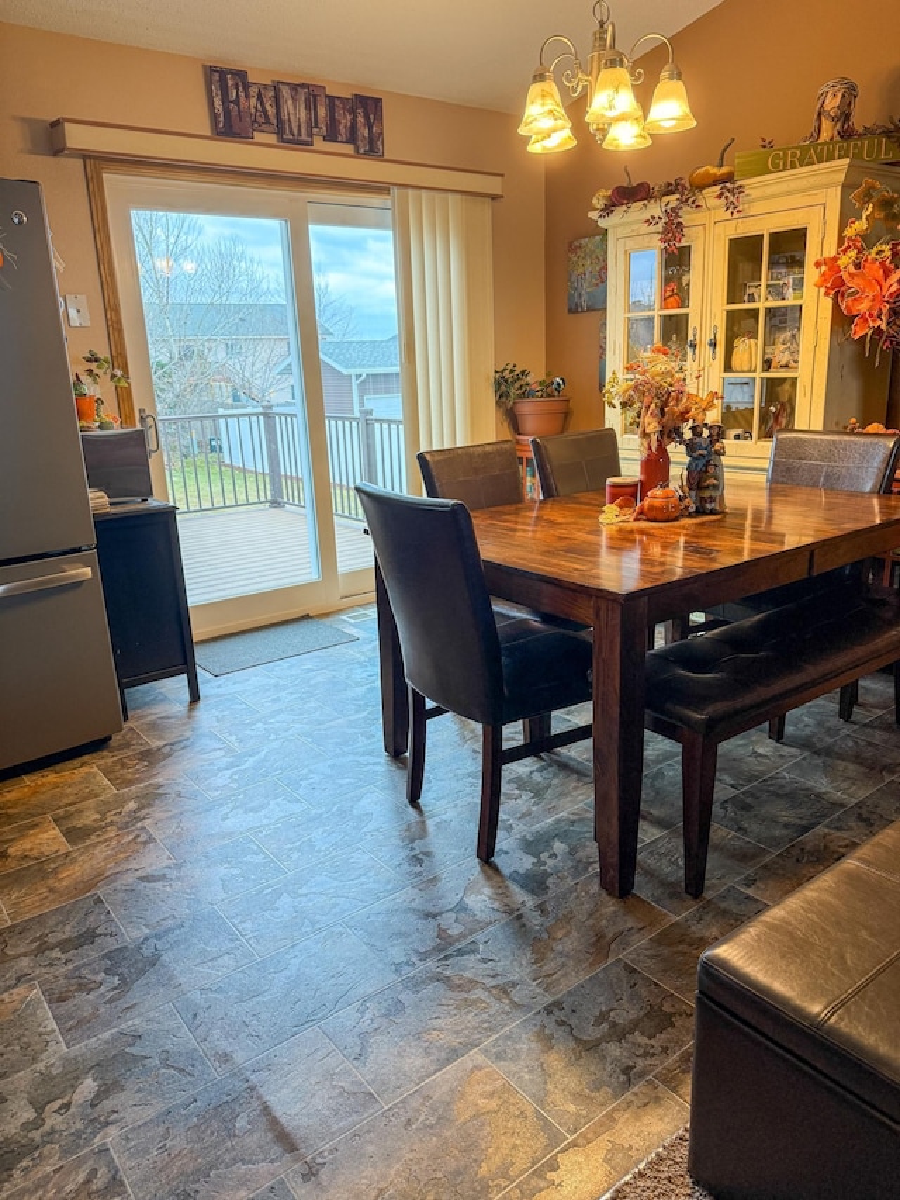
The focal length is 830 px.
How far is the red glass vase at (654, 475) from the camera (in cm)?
254.1
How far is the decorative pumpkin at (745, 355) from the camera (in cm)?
357.6
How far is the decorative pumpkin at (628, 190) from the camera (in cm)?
384.0
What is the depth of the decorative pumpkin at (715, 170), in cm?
348.2
